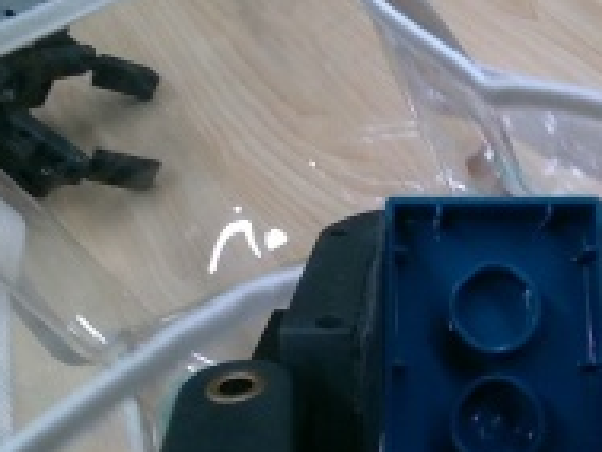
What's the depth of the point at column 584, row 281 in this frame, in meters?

0.088

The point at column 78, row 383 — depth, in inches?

15.8

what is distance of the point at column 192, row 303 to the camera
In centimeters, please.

40.6

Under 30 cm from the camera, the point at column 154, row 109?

No.

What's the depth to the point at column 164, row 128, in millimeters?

492

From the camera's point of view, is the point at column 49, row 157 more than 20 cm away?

Yes.

